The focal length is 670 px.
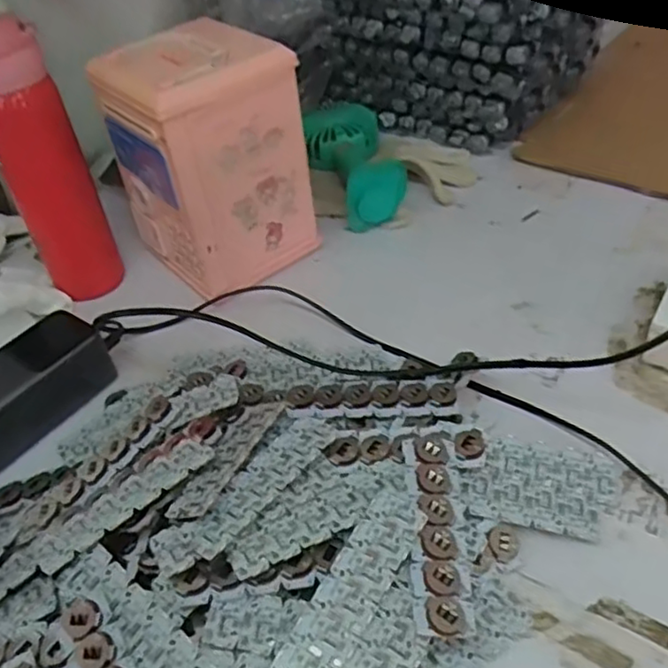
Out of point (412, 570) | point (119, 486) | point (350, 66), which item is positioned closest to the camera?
point (412, 570)

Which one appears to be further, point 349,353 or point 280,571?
point 349,353

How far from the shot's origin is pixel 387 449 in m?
0.397

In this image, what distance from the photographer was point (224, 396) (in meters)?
0.434

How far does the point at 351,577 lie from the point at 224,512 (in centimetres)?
7.6

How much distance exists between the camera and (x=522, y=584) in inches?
14.32

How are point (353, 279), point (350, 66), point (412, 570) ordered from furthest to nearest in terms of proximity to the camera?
1. point (350, 66)
2. point (353, 279)
3. point (412, 570)

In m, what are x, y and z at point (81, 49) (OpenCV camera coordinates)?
(-0.291, -0.329, 0.757)

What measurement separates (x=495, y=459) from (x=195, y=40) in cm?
40.0

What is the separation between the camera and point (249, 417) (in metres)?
0.430

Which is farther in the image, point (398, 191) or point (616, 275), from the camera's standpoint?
point (398, 191)

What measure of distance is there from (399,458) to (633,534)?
137 millimetres

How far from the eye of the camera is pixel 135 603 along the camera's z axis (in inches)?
13.06

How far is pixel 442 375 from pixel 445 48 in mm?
393

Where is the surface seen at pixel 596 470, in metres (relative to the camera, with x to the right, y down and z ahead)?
(0.157, 0.082, 0.407)

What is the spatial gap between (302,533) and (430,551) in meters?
0.068

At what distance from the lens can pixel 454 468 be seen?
38.4 centimetres

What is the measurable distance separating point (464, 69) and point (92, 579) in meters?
0.582

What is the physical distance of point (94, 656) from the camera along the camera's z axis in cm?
31.3

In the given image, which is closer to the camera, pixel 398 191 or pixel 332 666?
pixel 332 666

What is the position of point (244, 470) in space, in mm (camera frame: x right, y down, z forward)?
(-51, 78, 381)

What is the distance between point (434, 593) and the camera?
0.334 meters

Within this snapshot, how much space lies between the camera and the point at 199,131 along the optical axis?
18.68 inches
